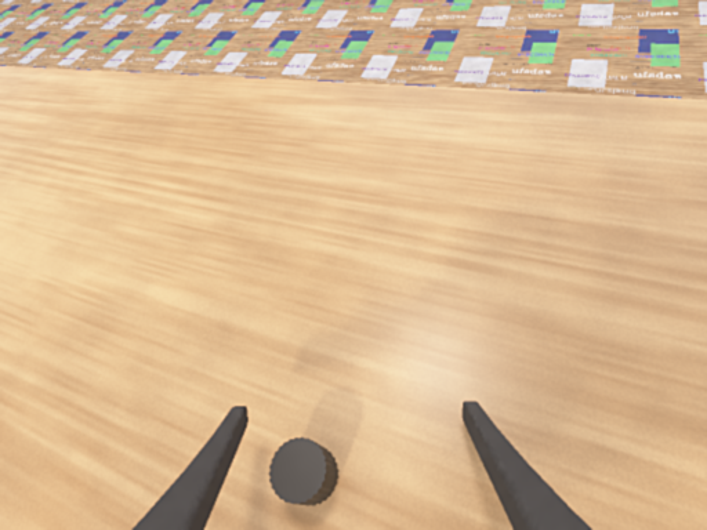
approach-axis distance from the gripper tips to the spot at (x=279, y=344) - 4 centimeters.
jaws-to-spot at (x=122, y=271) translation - Left 11 centimeters; up 3 centimeters; forward 8 centimeters.
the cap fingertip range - 2 centimeters.
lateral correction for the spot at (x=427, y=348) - Right.
